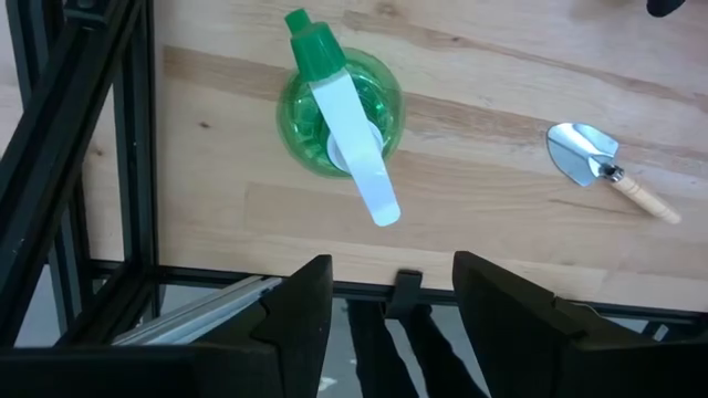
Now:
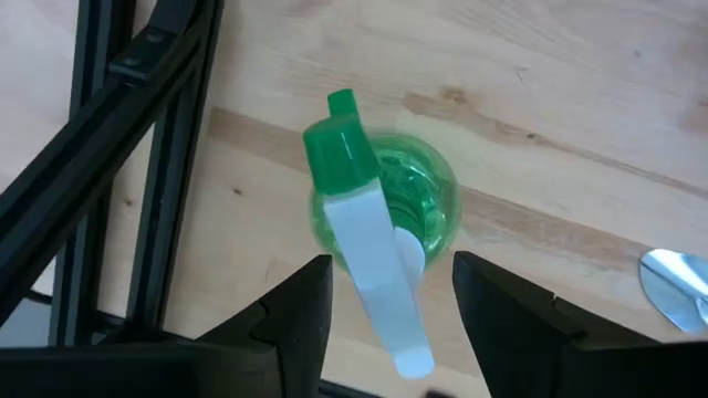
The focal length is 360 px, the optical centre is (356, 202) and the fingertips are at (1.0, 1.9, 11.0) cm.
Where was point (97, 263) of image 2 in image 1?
[82, 218]
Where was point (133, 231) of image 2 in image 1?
[111, 179]
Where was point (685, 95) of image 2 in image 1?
out of view
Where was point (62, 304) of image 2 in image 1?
[60, 264]
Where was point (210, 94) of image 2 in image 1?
[158, 33]
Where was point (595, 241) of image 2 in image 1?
[514, 124]
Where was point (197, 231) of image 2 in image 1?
[173, 169]
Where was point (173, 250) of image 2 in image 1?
[154, 190]
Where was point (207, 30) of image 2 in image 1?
out of view
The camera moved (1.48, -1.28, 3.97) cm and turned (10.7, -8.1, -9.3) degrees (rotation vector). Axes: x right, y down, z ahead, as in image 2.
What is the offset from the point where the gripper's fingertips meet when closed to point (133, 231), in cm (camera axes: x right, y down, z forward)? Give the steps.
Match in image 1: (111, 179)
Lens distortion: small
With the camera's turn undone = (111, 179) rotated by (-10.7, 8.1, 9.3) degrees = (181, 213)
Disparity in x = 181 − 133 = 48 px
Pixels from centre = 181 − 356 = -175 px
Depth = (focal length × move right − pixels from centre × move ahead) ÷ disparity = (360 × 1.48 − (-175) × 3.97) ÷ 48 = (532.8 − (-694.75)) ÷ 48 = 1227.55 ÷ 48 = 25.6 cm
Right of the camera ≈ -16.1 cm
Down from the camera ≈ 2.1 cm
Offset = (right, down, depth) − fingertips = (-16.1, 2.1, 25.6) − (1.0, 1.9, 11.0) = (-17.1, 0.2, 14.6) cm
Between the fingers? no
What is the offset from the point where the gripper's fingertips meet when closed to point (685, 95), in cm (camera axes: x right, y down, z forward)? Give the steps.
Match in image 1: out of view, so can't triangulate
Depth ≈ 22.2 cm
Right of the camera ≈ 20.6 cm
Down from the camera ≈ -6.7 cm
Offset = (right, down, depth) − fingertips = (20.6, -6.7, 22.2) − (1.0, 1.9, 11.0) = (19.6, -8.6, 11.2) cm
Between the fingers? no
